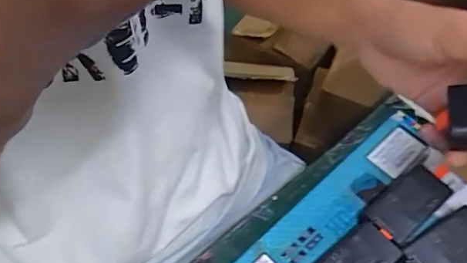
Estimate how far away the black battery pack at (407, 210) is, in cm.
44.6
